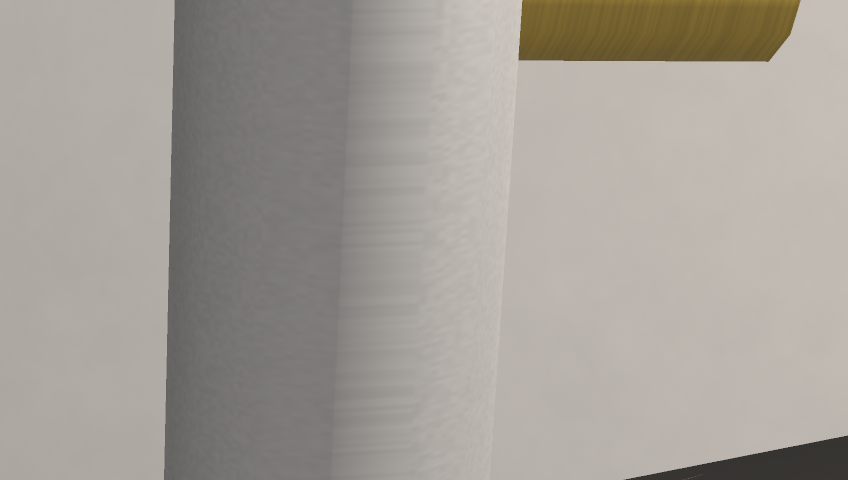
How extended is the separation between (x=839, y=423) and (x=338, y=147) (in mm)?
2128

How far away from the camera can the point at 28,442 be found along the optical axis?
2.694 m

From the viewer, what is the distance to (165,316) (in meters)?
2.646

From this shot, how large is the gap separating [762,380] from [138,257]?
637 mm

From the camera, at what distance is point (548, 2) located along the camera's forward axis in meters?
0.615

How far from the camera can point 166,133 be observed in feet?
8.602

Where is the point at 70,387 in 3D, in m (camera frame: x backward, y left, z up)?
(-2.677, 0.361, -0.151)

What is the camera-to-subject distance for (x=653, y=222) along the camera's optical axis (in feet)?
8.310

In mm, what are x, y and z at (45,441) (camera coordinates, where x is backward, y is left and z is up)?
(-2690, 389, -207)

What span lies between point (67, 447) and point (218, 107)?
2274mm

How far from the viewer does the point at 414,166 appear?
0.446 meters

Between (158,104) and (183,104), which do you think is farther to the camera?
(158,104)

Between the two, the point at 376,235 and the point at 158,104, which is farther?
the point at 158,104

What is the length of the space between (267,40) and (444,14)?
30mm

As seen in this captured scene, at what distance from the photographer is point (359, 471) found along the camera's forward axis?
0.463 metres

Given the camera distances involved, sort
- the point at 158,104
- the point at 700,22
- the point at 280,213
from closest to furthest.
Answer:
the point at 280,213
the point at 700,22
the point at 158,104

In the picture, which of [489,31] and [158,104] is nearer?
[489,31]

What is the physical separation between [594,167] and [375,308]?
2094 mm

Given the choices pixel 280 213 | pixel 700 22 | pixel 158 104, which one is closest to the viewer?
pixel 280 213

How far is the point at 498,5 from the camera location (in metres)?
0.449

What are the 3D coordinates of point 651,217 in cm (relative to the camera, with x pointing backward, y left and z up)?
(-253.3, -22.0, 2.2)

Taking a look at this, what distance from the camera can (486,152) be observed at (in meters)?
0.456

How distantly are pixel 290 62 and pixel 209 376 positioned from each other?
6.2cm
